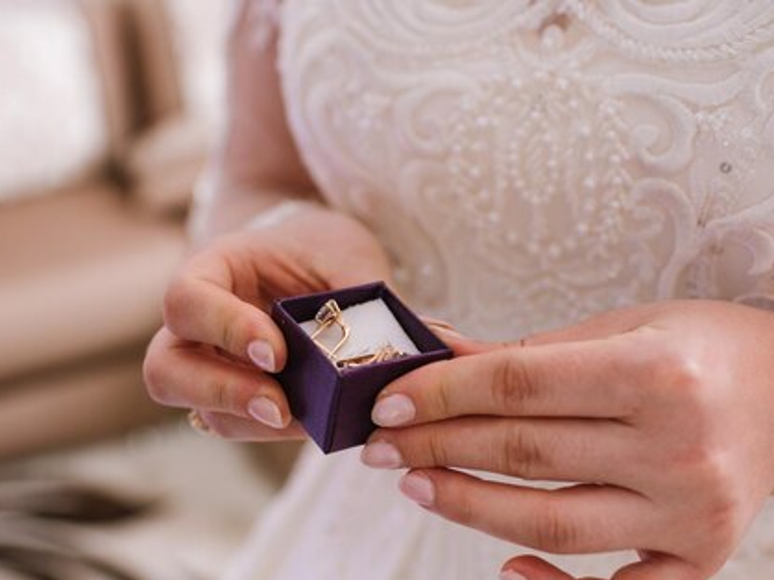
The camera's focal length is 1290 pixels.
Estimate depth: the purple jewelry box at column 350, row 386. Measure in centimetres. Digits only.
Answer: 35.4
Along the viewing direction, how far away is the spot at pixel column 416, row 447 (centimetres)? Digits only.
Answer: 36.6
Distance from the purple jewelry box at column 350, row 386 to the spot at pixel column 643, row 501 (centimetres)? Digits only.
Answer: 8.5
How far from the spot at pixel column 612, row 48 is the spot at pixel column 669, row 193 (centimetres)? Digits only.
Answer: 4.8
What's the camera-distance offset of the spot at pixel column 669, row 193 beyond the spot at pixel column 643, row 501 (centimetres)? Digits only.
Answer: 5.6
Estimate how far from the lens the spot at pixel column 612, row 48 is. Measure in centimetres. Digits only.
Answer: 39.6
